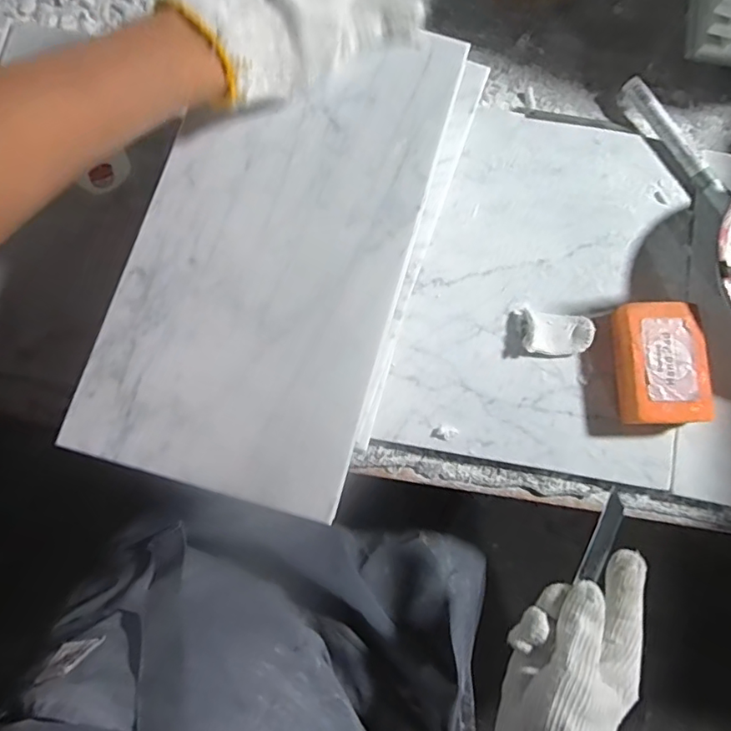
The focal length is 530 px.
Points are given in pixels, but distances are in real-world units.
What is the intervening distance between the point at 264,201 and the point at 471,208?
0.20 m

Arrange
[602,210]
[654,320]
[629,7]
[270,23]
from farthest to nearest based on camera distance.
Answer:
[629,7]
[602,210]
[654,320]
[270,23]

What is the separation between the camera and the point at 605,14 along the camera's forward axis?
0.50 meters

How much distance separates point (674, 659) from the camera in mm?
1176

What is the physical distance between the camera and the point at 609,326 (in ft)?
1.41

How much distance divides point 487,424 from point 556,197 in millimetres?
206

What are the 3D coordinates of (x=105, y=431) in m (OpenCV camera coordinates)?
(-0.139, 0.035, 0.283)

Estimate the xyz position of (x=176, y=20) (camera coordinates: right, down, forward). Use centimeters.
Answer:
(-9.4, -17.1, 26.2)

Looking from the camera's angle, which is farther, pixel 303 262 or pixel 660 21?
pixel 660 21

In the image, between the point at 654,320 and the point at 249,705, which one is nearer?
the point at 249,705

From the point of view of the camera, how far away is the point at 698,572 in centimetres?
119.0

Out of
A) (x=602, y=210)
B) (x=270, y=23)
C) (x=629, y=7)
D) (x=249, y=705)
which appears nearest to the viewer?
(x=270, y=23)

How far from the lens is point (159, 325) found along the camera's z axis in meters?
0.30

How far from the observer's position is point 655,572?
1237 mm

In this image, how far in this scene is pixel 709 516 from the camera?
0.43m

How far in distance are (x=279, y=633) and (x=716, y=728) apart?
4.002 feet

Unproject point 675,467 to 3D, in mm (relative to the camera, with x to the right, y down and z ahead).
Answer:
(246, 81, 420)

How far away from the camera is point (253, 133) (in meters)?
0.32

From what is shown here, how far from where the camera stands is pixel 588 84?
488 millimetres

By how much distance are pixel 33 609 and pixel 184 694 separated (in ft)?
1.14

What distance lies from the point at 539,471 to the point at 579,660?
0.13 metres

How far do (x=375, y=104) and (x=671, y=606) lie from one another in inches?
52.29
